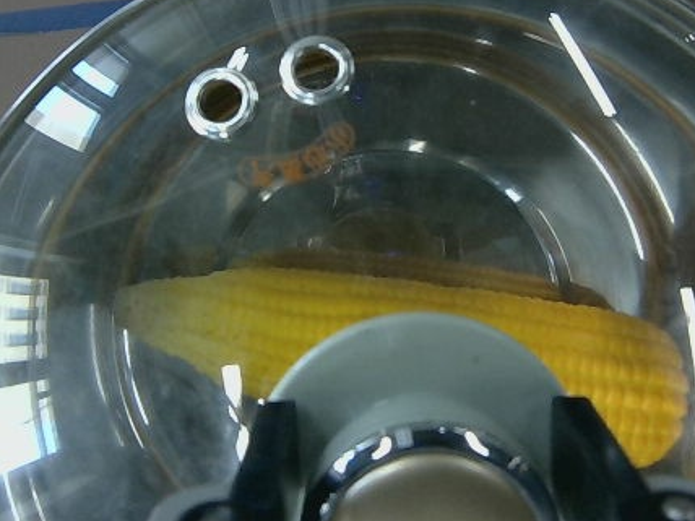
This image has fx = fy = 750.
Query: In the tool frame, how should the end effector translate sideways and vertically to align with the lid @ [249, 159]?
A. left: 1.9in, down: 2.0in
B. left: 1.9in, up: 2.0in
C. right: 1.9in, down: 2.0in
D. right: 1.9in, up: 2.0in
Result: B.
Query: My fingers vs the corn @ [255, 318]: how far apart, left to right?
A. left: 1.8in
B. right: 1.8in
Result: A.
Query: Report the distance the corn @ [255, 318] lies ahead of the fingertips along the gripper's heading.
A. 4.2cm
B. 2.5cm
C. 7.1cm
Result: C.
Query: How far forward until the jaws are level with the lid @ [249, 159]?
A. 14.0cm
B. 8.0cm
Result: B.
